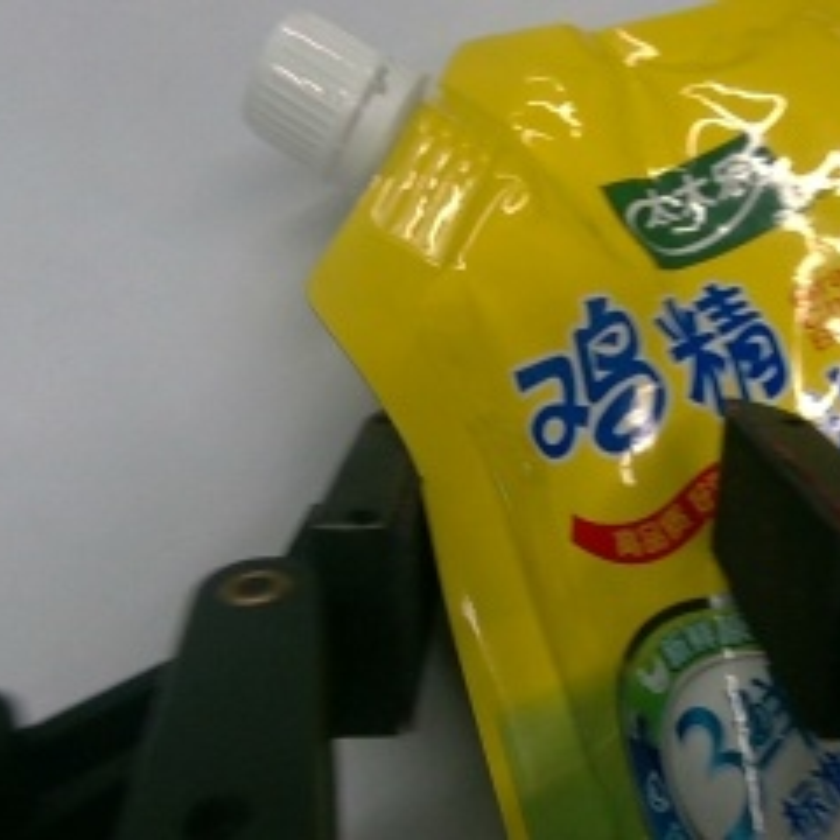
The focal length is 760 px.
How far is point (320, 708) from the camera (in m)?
0.055
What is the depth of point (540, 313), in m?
0.113
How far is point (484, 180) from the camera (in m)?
0.117
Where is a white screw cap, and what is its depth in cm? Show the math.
Location: (316, 89)
Opposite edges: (259, 58), (391, 138)
Size in the image = sqrt((391 - 259)^2 + (138 - 58)^2) = 154 px
True size ≈ 2.2 cm
Distance = focal length * true size / size in the image = 760 * 2.2 / 154 = 10.9 cm
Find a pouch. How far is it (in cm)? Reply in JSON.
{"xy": [817, 351], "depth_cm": 11.9}
